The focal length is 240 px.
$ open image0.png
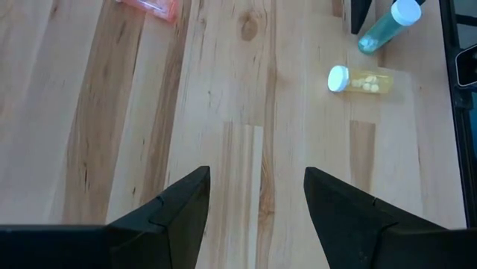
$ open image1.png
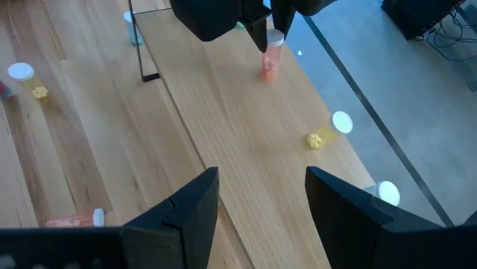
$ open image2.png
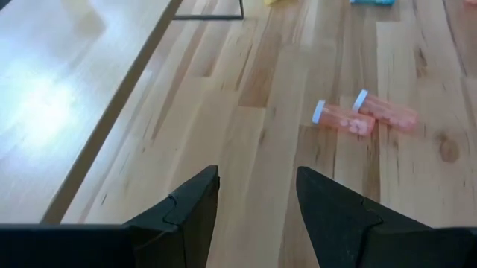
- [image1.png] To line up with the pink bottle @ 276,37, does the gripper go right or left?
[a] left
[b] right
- b
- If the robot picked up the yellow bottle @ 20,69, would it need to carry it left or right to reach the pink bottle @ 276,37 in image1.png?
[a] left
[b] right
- b
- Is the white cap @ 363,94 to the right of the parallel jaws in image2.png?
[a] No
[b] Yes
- b
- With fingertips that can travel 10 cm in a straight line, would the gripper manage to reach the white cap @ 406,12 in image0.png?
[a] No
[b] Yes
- a
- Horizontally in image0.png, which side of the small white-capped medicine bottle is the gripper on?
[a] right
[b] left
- b
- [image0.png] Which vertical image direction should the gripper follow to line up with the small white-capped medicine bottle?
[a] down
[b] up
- b
